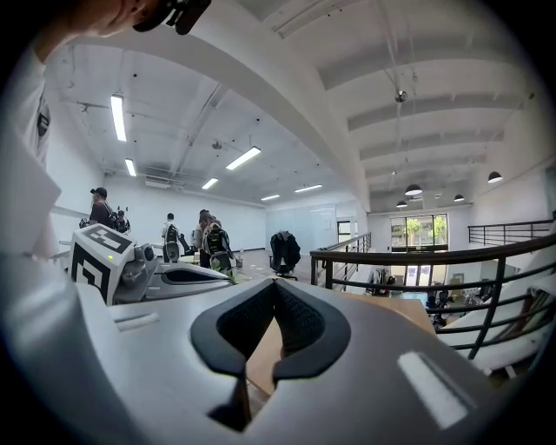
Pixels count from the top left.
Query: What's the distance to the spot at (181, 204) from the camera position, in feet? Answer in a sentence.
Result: It's about 15.5 feet away.
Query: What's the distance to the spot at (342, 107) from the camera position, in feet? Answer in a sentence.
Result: It's about 6.7 feet away.
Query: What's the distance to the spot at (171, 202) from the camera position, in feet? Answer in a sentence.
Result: It's about 14.7 feet away.
